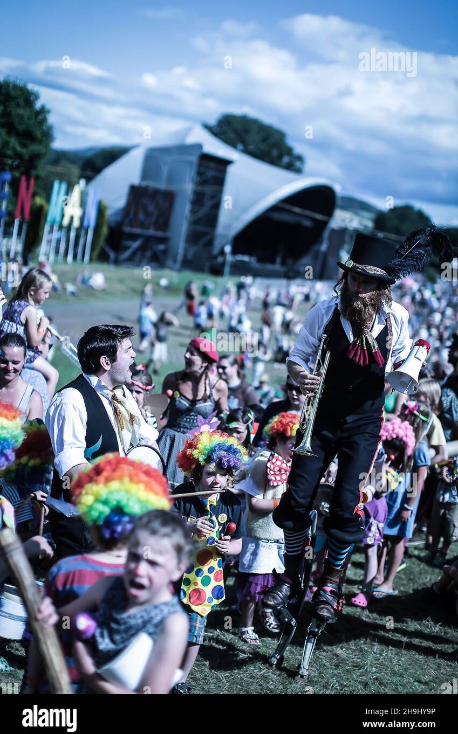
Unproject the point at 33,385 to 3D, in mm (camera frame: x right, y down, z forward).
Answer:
(-1920, 182, 6323)

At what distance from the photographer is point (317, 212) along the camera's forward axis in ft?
200

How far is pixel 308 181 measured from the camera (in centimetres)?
5362

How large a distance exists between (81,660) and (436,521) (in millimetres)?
5530

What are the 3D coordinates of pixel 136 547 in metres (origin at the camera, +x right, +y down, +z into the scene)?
(-0.32, 0.63, 2.24)

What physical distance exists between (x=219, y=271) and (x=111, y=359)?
150ft

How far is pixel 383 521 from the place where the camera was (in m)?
5.87

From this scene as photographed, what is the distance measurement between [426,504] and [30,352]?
15.0ft

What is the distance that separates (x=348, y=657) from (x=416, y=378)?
7.45 feet

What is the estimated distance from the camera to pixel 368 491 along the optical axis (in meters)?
4.57

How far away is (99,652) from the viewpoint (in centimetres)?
231

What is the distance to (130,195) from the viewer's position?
4617 cm

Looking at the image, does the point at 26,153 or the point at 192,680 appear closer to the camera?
the point at 192,680

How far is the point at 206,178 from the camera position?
46585mm

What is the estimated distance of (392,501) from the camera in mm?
6045

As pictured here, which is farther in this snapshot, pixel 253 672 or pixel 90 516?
pixel 253 672

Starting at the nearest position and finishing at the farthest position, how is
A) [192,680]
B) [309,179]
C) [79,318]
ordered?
1. [192,680]
2. [79,318]
3. [309,179]

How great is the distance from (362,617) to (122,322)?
19.9m

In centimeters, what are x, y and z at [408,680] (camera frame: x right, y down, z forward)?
(124, 218, 447)

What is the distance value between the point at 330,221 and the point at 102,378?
61189mm

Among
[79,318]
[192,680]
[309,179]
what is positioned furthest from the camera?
[309,179]

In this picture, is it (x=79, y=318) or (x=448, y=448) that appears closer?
(x=448, y=448)

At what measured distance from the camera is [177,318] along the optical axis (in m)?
29.7
